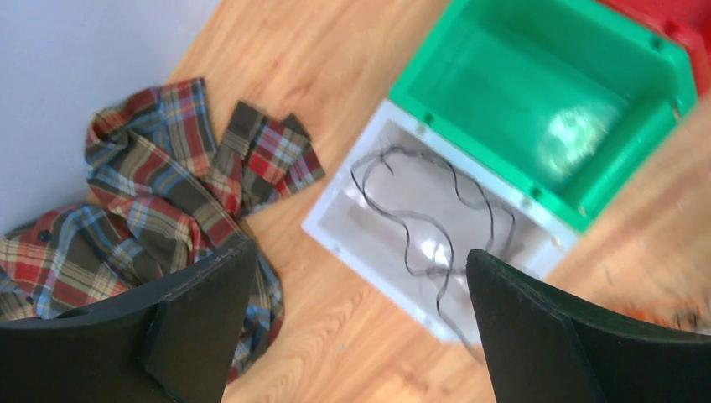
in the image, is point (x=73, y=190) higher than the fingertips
yes

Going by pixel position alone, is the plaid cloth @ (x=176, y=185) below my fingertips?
no

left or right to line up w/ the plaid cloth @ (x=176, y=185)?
left

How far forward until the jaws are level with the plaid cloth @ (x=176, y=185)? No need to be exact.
0.18 metres

